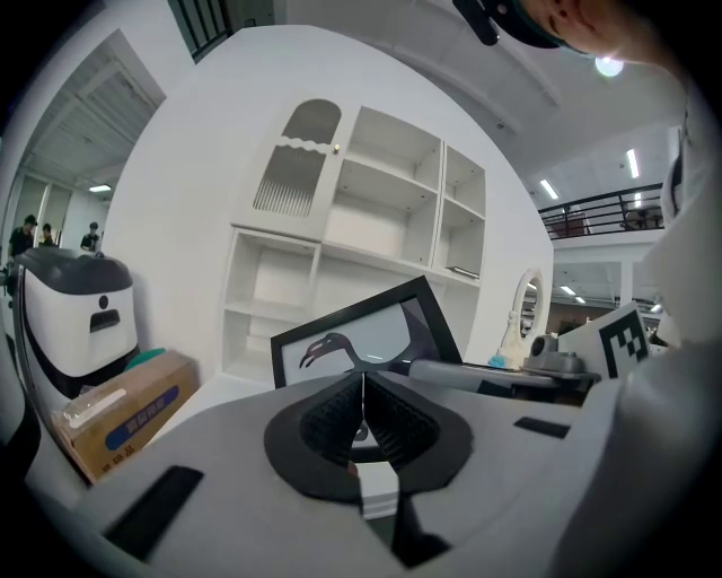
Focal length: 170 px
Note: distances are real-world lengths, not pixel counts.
(1) Please determine how far apart the spot at pixel (316,248) and the spot at pixel (373,307) are. Spell it out.
Solution: sixteen inches
(2) Which one is closer up, the spot at pixel (295,288) or the spot at pixel (311,272)?
Solution: the spot at pixel (311,272)
(3) Please determine whether the spot at pixel (230,245) is closer to the camera than the spot at pixel (438,146). (Y/N)
Solution: Y
(4) What depth would a depth sensor at the camera report for the spot at pixel (207,335)? Spell it out.
Solution: twenty-five inches
